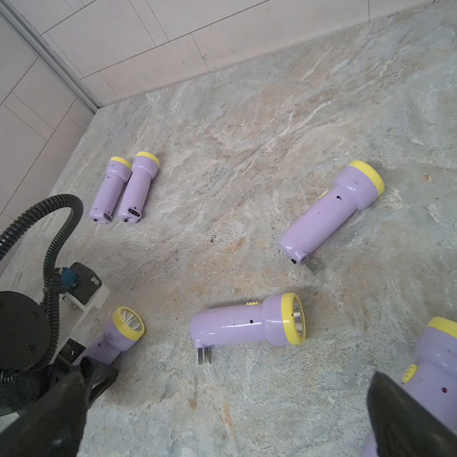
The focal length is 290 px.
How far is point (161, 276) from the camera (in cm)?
42.0
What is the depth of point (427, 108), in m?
0.354
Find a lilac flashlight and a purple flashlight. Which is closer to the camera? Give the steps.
Lilac flashlight: at (455, 369), depth ≈ 20.0 cm
Purple flashlight: at (356, 189), depth ≈ 30.4 cm
Compare the depths: 20.0 < 30.4
Closer to the camera: lilac flashlight
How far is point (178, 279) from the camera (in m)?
0.405
